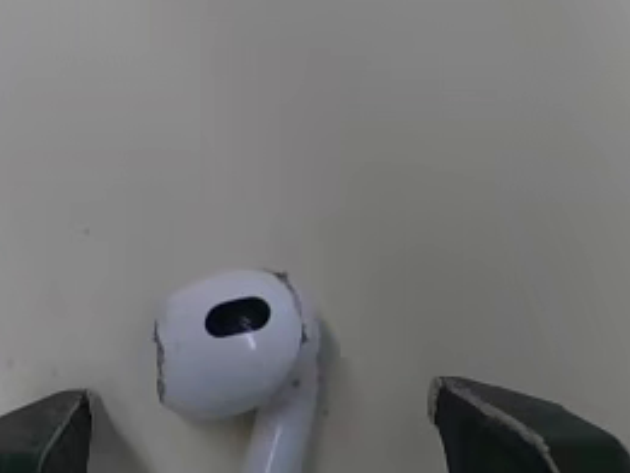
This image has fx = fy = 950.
From where the picture was taken, pixel column 138, row 235 is about 4in away.
From where the picture was taken, pixel column 203, row 73 is about 4in away.
From where the picture was taken, pixel column 377, row 119 is about 4in away.
From where the picture was taken, pixel column 442, row 314 is about 4in away.
